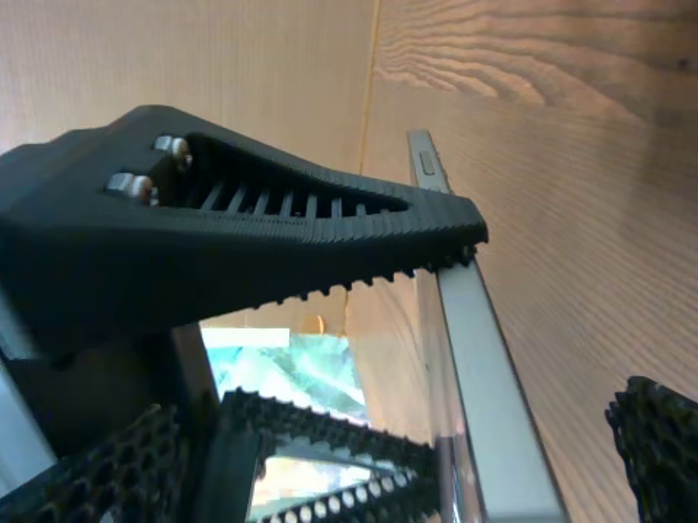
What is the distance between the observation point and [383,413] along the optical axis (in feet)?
1.917

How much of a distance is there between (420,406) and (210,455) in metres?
0.327

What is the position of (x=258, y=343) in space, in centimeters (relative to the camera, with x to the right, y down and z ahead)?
(-16.8, 15.4, 89.5)

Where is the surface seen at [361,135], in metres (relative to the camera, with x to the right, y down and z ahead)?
(0.021, -0.200, 0.751)

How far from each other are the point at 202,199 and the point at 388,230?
0.144ft

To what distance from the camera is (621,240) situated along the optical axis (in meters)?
0.192

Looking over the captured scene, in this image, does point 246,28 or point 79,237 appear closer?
point 79,237

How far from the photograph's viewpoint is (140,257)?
0.064 metres

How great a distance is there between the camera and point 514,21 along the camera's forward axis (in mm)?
288

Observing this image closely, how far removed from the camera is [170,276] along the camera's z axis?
6.7 centimetres

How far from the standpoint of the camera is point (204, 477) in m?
0.138

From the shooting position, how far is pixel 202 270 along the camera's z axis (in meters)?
0.068

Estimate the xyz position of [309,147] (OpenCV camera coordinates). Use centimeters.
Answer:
(-6.1, -18.0, 74.8)

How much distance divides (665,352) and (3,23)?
0.820 metres

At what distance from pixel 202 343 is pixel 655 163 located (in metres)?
0.178

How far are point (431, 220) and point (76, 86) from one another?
0.755 meters

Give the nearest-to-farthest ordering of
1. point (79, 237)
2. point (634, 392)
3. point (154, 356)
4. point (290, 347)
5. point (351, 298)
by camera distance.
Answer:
point (79, 237)
point (634, 392)
point (154, 356)
point (351, 298)
point (290, 347)

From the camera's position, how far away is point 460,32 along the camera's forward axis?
37.7 cm

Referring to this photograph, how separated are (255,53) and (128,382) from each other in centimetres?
66.4

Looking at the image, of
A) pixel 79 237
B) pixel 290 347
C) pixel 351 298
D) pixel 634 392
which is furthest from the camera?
pixel 290 347

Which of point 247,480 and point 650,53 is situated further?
point 650,53

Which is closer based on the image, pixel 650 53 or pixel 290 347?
pixel 650 53

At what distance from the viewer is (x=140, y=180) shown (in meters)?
0.077
